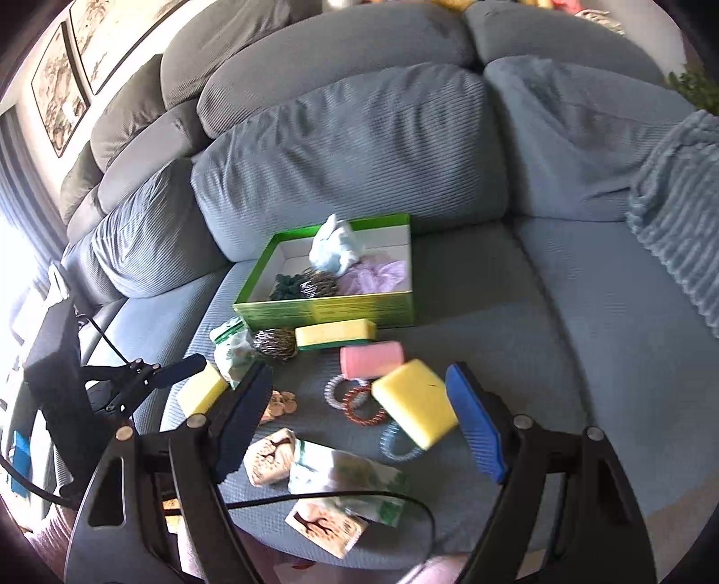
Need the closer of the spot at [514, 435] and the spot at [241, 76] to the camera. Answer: spot at [514, 435]
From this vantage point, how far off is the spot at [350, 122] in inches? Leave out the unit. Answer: 16.9
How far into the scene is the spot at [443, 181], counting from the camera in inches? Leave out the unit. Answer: 17.4
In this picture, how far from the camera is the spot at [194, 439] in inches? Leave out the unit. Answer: 2.4
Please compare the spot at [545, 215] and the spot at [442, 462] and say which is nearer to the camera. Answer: spot at [442, 462]
